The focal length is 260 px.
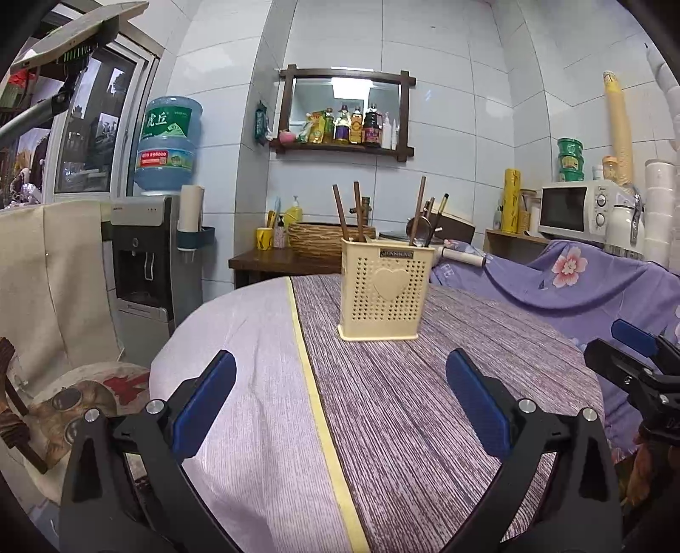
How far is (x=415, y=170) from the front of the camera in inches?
52.04

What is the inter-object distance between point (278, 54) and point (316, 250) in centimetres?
118.8

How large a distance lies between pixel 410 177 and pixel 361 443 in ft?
4.502

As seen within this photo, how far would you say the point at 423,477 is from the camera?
0.159m

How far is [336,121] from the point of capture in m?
1.213

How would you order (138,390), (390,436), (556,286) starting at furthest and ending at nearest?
(556,286) > (138,390) > (390,436)

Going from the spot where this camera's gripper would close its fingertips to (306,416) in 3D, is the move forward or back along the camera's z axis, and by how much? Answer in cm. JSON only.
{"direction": "forward", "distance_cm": 10.2}

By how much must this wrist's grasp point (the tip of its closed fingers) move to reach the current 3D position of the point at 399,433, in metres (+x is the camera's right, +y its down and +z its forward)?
(0.057, 0.118, 0.083)

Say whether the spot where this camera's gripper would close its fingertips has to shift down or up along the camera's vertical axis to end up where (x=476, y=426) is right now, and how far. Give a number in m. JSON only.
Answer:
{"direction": "down", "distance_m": 0.021}

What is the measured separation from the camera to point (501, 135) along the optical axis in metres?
1.236

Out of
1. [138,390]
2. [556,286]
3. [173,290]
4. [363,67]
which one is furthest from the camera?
[363,67]

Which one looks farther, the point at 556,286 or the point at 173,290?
the point at 173,290

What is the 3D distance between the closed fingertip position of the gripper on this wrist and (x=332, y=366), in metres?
0.219

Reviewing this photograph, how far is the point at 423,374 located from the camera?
31.6cm

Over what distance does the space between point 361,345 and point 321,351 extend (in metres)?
0.065

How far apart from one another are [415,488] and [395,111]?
157.3cm

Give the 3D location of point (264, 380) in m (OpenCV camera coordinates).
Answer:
(-0.090, 0.124, 0.284)

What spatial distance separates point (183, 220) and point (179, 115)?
41.9 cm

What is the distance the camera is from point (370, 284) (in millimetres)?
387

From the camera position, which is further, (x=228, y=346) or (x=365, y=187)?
(x=365, y=187)

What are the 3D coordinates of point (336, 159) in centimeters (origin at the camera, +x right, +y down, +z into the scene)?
(-2.1, -62.2, 132.2)

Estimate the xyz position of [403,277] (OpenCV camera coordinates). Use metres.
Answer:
(0.095, 0.003, 0.389)

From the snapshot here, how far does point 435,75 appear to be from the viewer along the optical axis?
116.8cm

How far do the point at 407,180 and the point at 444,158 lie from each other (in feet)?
0.883

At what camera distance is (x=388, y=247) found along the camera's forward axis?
375mm

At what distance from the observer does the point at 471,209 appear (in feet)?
4.452

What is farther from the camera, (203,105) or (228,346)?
(203,105)
